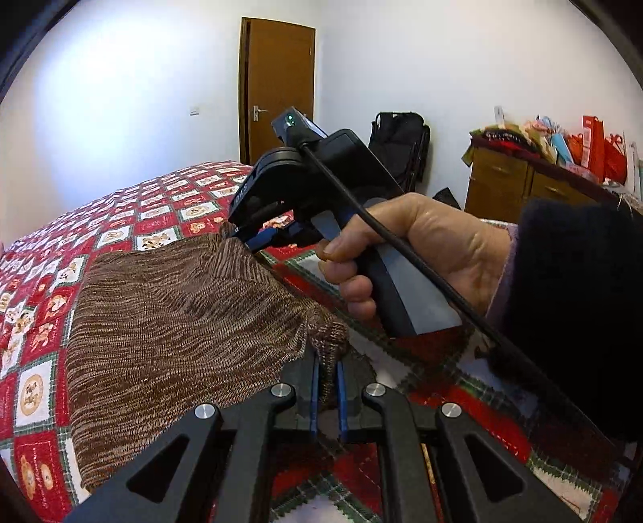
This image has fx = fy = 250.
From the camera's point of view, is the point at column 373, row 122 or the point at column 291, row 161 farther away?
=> point at column 373, row 122
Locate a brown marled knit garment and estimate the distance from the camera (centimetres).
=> column 177, row 322, 15 centimetres
